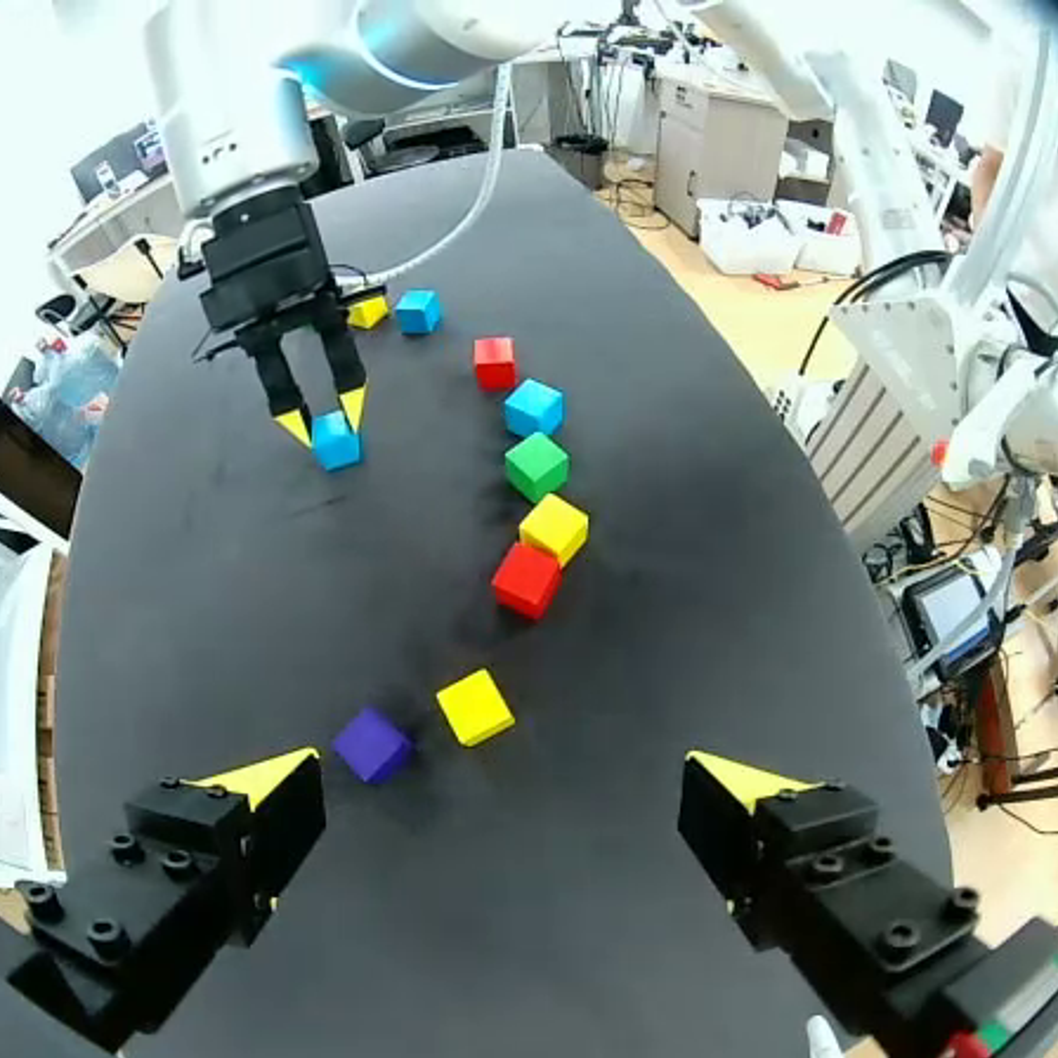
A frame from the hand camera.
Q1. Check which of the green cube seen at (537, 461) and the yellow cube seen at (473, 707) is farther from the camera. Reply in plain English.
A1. The green cube is more distant.

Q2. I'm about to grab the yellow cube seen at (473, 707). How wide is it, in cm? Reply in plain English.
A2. That'd be about 3.0 centimetres.

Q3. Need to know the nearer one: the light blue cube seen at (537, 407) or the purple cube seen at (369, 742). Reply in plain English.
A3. That would be the purple cube.

